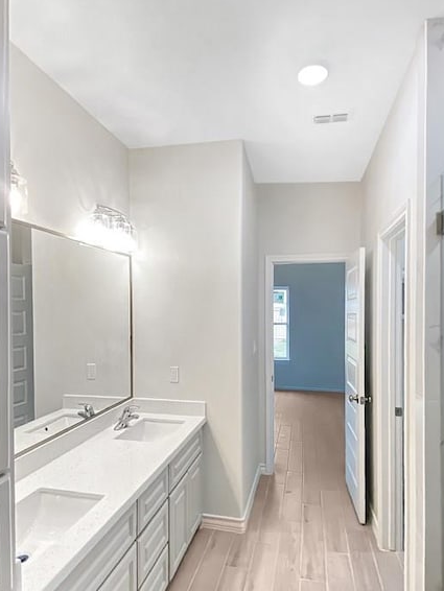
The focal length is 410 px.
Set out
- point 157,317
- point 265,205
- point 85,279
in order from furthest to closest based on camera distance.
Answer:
1. point 265,205
2. point 157,317
3. point 85,279

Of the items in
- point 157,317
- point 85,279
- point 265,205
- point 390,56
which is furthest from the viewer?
point 265,205

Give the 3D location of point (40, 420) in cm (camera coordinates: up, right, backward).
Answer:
(-63, -92, -199)

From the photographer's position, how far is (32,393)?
1.96 metres

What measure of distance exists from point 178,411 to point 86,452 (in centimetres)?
83

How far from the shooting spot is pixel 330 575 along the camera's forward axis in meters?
2.28

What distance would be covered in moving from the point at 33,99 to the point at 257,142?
4.86 feet

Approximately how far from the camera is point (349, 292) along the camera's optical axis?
3.73 metres

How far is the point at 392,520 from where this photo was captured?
2.58 m

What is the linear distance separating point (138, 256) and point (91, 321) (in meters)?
0.74

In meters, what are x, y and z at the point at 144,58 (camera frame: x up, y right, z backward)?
(1.09, -0.36, -2.10)

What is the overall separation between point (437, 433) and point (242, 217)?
6.24 feet

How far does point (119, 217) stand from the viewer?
2755mm

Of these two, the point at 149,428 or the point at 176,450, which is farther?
the point at 149,428

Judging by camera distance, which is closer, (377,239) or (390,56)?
(390,56)

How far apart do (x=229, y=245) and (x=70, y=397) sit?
1445 mm

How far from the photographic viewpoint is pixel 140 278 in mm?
3067

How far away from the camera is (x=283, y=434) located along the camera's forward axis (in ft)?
17.2

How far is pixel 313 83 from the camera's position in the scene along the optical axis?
2.28m

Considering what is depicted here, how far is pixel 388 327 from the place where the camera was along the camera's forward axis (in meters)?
2.78

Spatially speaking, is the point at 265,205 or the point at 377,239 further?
the point at 265,205

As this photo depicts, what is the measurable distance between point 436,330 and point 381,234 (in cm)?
111

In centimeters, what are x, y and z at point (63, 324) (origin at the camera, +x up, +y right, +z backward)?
(-17, -88, -226)
